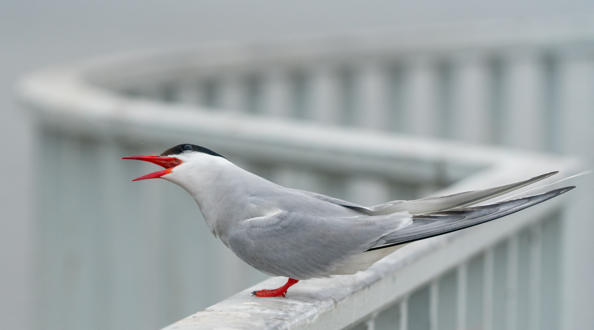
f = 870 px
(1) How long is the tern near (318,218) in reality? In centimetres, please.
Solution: about 32.0 centimetres
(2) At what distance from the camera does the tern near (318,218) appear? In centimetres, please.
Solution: about 65.6 centimetres
